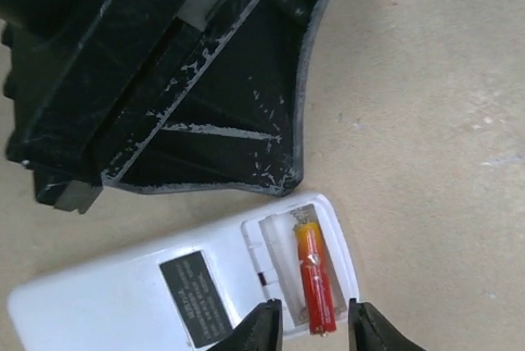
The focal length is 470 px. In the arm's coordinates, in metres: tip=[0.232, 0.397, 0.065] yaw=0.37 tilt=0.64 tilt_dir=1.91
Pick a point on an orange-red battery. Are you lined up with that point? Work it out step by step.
Orange-red battery: pixel (311, 246)
Spot straight below the gripper: (314, 273)
Error right in the picture: about -0.002 m
Error up in the picture: about 0.009 m
Picture right, in the arm's axes = (cos(yaw), sin(yaw)) = (cos(0.37), sin(0.37)) = (0.932, 0.362)
Picture up, in the arm's axes = (-sin(yaw), cos(yaw)) = (-0.362, 0.932)
Move = error right * picture right + error up * picture up = -0.002 * (0.932, 0.362) + 0.009 * (-0.362, 0.932) = (-0.005, 0.008) m
Target = tip + move = (0.232, 0.397) + (-0.005, 0.008) = (0.227, 0.405) m
Length of the move = sqrt((-0.005)^2 + 0.008^2) = 0.009 m
Lined up (within 0.02 m)? 0.009 < 0.02, so yes
